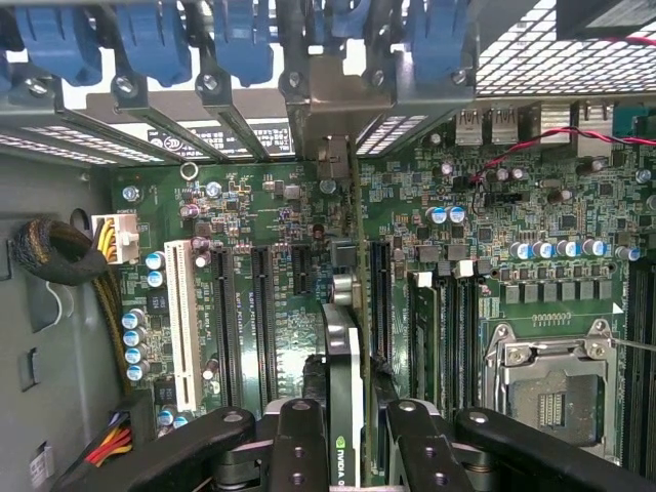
Q1. Is it the point at x=196, y=69 or the point at x=454, y=248 that's farther from the camera?
A1. point at x=454, y=248

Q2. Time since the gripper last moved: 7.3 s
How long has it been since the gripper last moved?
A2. It has been 7.3 s since the gripper last moved.

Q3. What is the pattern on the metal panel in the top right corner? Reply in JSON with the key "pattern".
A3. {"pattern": "mesh of small holes"}

Q4. camera distance: the point at x=63, y=246 less than the motherboard at x=255, y=215?
A4. Yes.

Q5. Please tell me the depth of the point at x=208, y=35 as seen from the camera. (Unit: inches) Roughly is fine.
A5. 4

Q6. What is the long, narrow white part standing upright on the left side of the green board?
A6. An expansion slot

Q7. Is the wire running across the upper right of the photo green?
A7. No, that wire is red or pink.

